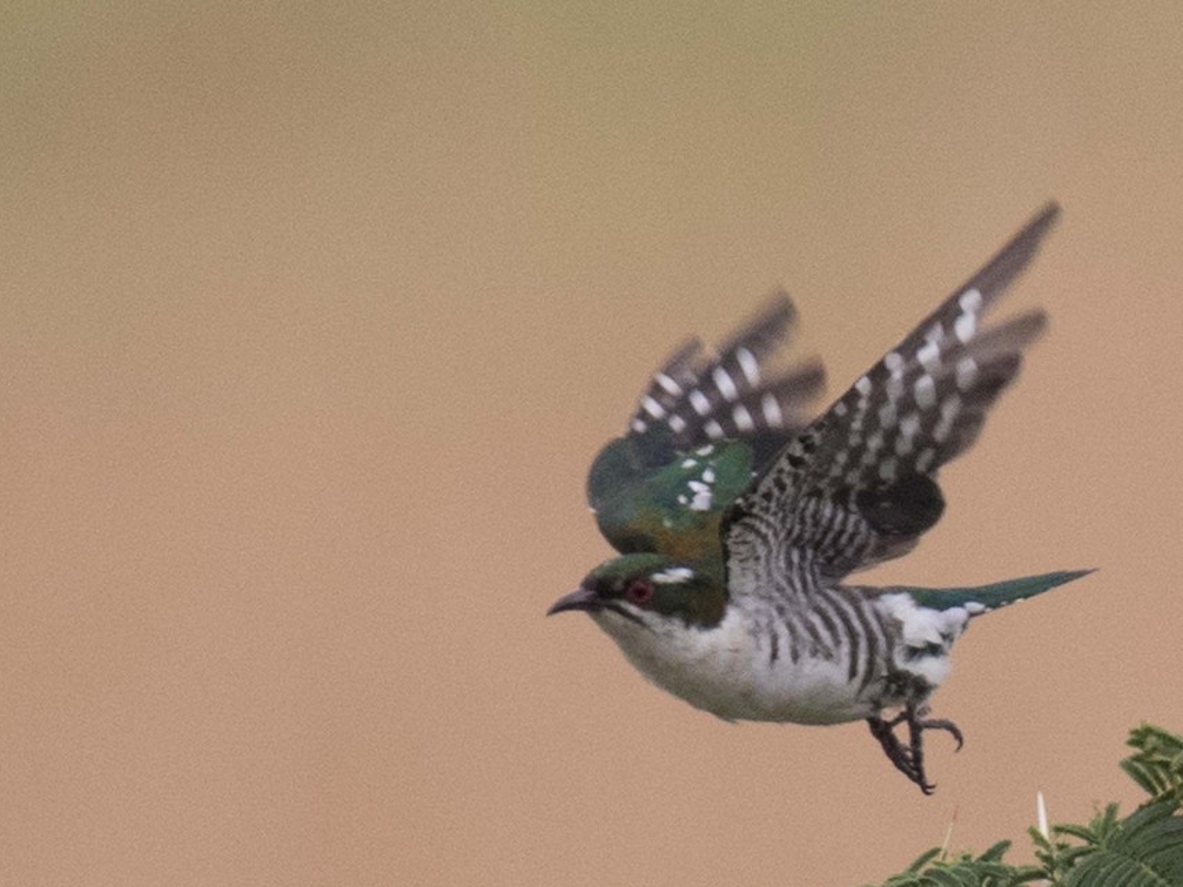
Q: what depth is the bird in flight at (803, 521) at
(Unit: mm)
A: 1166 mm
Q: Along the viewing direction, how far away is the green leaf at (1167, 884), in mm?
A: 827 mm
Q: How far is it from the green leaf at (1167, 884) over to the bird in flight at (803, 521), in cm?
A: 36.1 cm
